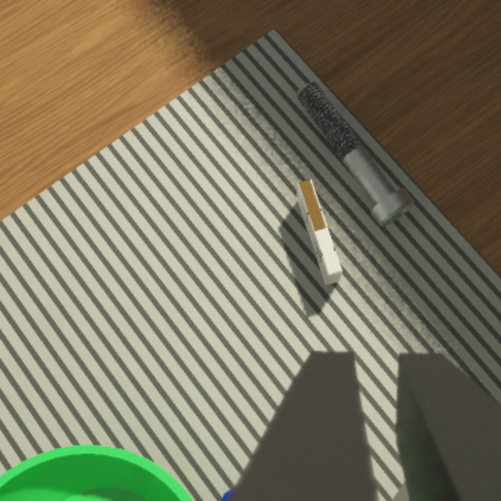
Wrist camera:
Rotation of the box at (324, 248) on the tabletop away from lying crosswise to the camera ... 74 deg
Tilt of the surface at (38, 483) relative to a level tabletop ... 58 deg
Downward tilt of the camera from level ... 75 deg
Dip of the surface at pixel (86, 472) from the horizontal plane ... 51 deg
